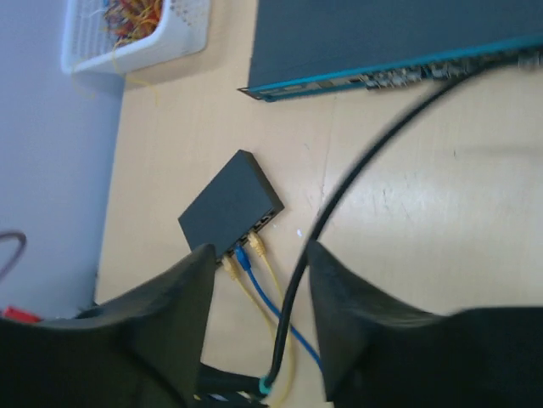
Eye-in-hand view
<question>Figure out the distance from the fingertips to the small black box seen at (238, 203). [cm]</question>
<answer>30.0</answer>
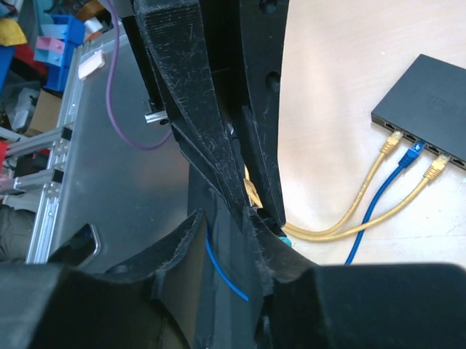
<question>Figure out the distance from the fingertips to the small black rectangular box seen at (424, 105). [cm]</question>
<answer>33.0</answer>
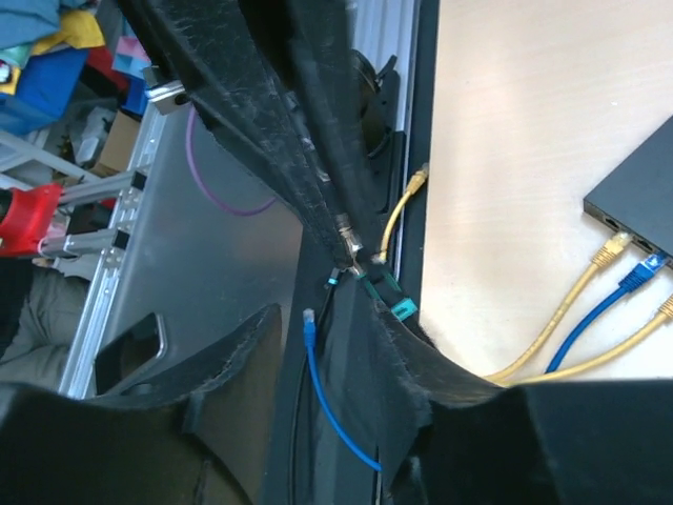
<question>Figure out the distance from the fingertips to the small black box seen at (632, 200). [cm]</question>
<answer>30.5</answer>
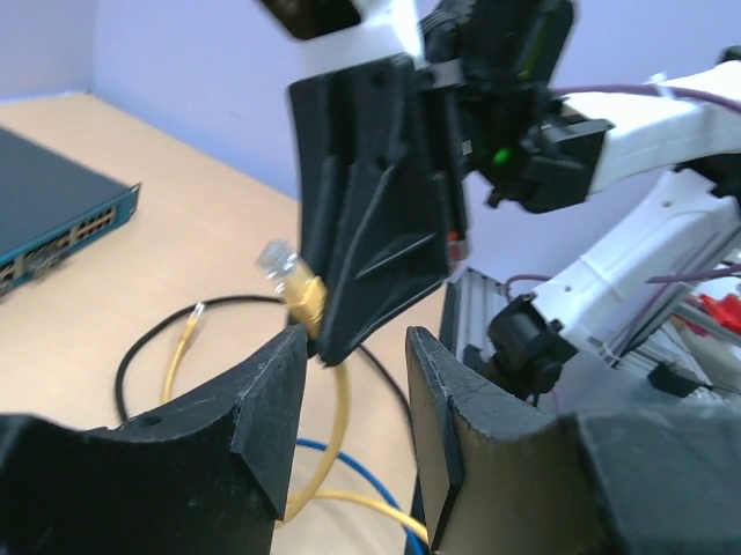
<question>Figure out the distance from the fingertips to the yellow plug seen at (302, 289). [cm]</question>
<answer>2.6</answer>
